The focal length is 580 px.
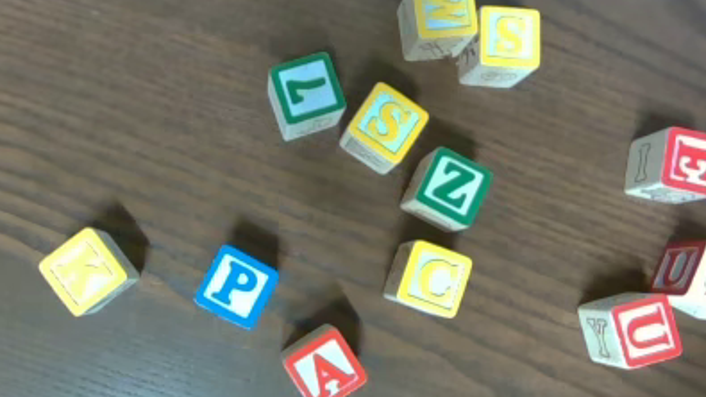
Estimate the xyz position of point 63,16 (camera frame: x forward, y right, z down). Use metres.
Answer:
(0.295, -0.152, -0.096)

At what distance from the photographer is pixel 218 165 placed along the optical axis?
0.298 metres

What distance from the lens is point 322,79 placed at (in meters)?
0.282

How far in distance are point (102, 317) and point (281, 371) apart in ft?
0.310

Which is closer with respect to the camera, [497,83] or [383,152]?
[383,152]

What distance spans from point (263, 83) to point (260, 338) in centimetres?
13.4

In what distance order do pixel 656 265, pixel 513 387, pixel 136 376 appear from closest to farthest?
1. pixel 136 376
2. pixel 513 387
3. pixel 656 265

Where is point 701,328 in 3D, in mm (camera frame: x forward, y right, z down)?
(330, 186, 70)

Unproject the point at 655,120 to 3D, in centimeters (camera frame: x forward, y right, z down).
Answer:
(34.3, 16.4, -4.2)

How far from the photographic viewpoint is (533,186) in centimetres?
32.6

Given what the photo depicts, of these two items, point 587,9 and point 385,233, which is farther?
point 587,9

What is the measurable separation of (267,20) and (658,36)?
0.218 meters

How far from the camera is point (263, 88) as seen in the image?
308mm

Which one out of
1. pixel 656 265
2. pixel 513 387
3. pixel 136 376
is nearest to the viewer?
pixel 136 376

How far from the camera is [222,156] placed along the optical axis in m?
0.299

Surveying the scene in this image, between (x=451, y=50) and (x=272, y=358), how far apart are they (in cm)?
18.4

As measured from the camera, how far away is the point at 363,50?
32.0 centimetres

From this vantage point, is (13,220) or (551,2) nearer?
(13,220)

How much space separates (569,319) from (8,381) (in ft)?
0.955

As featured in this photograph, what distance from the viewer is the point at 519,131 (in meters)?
0.329

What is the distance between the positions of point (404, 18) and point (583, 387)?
0.214m

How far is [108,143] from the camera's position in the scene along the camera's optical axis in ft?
0.951

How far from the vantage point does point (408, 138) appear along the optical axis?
11.22 inches
